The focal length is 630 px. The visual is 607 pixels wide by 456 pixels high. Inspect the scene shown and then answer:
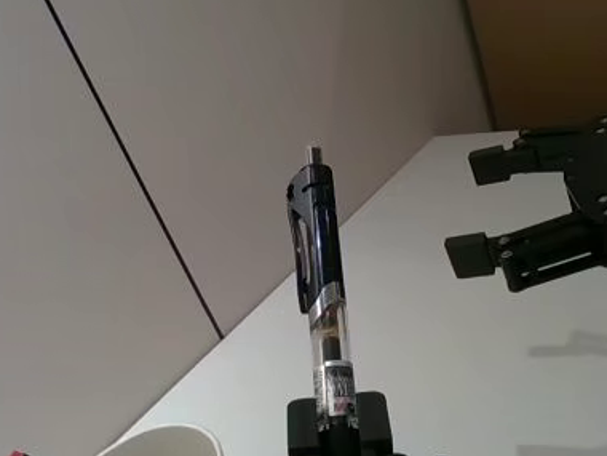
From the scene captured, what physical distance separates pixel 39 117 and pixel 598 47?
2.175 feet

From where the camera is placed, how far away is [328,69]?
68.9 cm

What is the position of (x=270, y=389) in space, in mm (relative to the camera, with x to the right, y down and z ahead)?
(-26, 129, 511)

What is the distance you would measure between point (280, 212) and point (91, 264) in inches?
8.32

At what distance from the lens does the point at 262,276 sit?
63.5 cm

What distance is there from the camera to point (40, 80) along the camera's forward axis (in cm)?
46.4

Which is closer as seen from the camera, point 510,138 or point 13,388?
point 13,388

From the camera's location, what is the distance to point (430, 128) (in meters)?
0.842

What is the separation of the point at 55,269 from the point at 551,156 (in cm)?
36.0

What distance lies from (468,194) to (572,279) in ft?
0.655

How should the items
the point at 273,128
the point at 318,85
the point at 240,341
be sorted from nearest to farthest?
the point at 240,341, the point at 273,128, the point at 318,85

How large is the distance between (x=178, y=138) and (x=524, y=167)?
32.5 centimetres

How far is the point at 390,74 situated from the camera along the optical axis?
769mm

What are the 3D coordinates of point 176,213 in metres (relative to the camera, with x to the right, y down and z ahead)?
(-0.112, -0.013, 0.558)

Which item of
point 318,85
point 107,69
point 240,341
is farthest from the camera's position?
point 318,85

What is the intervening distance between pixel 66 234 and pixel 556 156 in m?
0.355

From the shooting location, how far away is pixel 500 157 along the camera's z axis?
0.328 m

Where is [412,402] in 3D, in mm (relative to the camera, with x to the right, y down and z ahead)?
(77, 122, 446)

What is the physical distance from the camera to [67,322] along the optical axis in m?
0.488

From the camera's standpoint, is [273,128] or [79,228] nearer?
[79,228]

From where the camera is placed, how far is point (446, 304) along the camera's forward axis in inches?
20.89

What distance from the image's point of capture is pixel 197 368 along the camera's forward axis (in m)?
0.570

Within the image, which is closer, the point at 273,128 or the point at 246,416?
the point at 246,416
